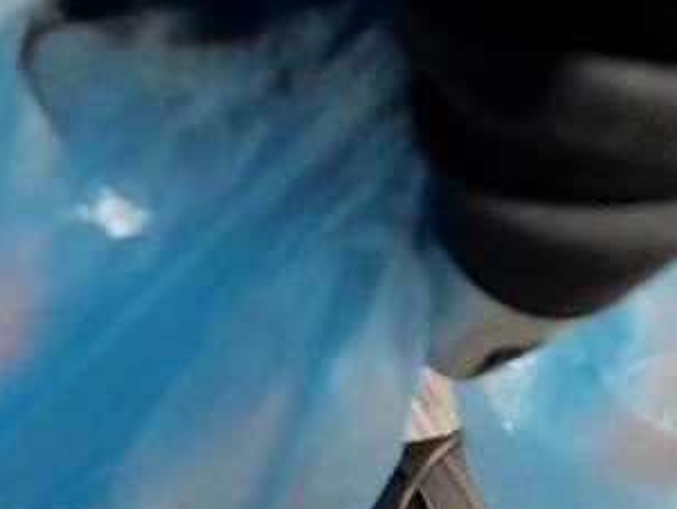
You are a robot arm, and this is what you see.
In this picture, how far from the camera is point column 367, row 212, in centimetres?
It's 7.9 centimetres away.

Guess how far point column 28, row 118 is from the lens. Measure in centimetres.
About 7.7 centimetres from the camera.

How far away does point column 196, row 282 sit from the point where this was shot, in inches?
It's roughly 3.3 inches from the lens.

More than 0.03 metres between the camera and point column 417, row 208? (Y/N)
Y

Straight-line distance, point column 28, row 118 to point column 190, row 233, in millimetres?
About 22 millimetres, straight-line.

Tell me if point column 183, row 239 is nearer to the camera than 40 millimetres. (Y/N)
N

